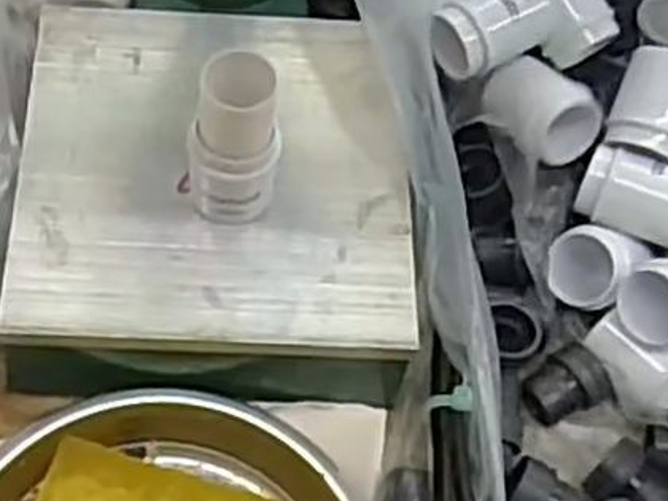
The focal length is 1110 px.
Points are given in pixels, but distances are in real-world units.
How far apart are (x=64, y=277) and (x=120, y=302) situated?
0.02 meters

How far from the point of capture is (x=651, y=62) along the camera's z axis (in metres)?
0.38

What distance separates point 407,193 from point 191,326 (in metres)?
0.08

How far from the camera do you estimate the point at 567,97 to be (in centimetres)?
37.4

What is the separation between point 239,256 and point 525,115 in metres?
0.11

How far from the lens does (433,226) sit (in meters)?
0.35

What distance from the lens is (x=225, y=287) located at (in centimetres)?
32.6

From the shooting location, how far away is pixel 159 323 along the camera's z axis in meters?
0.32

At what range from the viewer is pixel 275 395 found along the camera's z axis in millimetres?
354

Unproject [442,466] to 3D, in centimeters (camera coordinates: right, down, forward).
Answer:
(3.1, 6.3, 33.2)

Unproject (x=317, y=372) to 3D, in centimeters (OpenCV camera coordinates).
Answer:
(-0.6, 3.9, 35.5)

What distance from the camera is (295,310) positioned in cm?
32.6

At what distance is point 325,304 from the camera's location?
12.92 inches

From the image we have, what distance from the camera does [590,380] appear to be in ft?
1.18

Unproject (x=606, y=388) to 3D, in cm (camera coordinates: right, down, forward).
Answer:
(8.5, 4.4, 36.2)
